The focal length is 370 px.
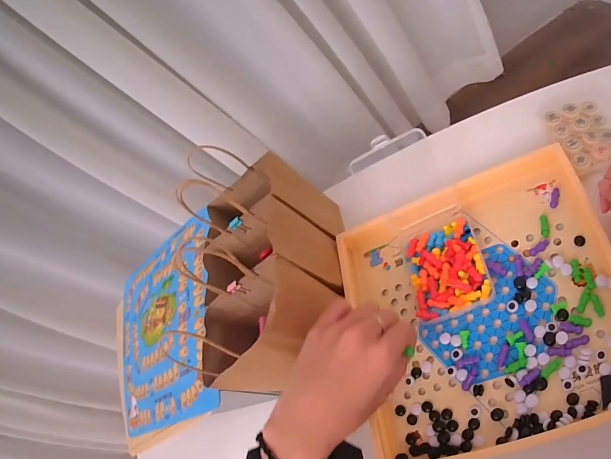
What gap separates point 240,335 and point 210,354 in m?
0.05

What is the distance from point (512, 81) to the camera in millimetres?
1182

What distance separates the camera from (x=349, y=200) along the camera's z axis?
1.785 ft

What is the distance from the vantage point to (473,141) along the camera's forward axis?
45.1 cm

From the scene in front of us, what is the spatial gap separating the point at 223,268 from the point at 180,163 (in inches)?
18.64

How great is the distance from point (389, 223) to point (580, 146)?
255 millimetres

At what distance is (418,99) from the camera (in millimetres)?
965

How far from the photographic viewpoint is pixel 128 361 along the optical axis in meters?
0.56

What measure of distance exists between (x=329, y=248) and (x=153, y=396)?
0.34 metres

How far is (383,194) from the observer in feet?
1.68

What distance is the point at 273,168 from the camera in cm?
44.9

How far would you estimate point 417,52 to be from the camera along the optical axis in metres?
0.88

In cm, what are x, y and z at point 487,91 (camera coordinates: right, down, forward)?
(65.6, -56.6, 125.9)

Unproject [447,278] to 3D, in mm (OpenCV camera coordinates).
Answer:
(154, 53, 382)

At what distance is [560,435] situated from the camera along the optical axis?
0.776 ft

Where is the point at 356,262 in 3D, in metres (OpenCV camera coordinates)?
(0.067, 0.043, 0.486)
